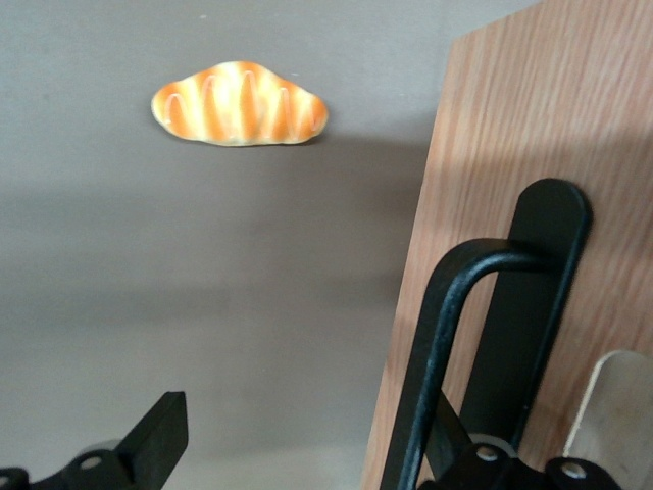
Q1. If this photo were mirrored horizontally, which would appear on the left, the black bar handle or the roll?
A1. the black bar handle

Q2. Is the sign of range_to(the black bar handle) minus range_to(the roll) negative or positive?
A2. negative

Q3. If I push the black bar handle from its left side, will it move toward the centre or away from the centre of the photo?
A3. away from the centre

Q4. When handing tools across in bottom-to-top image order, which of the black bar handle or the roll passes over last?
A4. the roll

